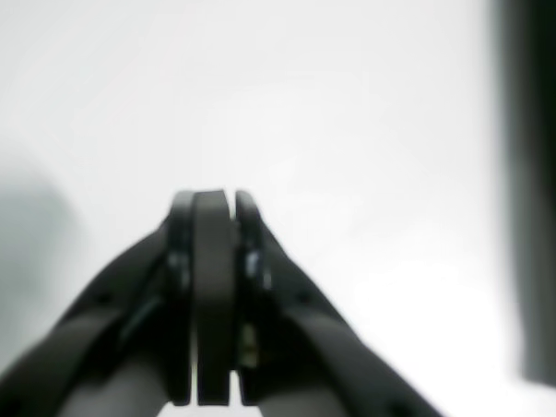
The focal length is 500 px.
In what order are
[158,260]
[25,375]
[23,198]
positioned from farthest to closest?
1. [23,198]
2. [158,260]
3. [25,375]

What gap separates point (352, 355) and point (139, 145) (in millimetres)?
111

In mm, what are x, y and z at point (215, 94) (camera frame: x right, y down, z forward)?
(-21, -38, 167)

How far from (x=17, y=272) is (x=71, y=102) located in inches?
2.26

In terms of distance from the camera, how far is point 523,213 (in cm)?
18.8

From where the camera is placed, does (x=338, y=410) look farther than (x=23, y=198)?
No

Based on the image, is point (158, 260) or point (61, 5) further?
point (61, 5)

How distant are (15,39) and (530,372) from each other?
207mm

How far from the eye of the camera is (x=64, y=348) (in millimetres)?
69

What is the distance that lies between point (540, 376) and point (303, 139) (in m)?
0.115

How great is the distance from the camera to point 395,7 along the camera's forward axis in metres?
0.182

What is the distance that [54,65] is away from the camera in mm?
158

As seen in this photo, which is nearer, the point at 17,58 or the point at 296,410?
the point at 296,410

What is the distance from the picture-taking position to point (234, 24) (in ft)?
0.559

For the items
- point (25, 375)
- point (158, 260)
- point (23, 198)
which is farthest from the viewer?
point (23, 198)

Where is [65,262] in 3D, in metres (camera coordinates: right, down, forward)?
(-0.067, 0.017, 0.151)

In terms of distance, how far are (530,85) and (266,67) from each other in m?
0.095

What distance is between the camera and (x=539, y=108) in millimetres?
193

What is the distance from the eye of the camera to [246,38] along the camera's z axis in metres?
0.171

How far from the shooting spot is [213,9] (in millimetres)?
169

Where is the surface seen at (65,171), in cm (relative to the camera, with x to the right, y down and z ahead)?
(-6.8, -1.2, 15.4)

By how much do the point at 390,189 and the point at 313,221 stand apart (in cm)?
2.9

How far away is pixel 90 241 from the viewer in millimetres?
153
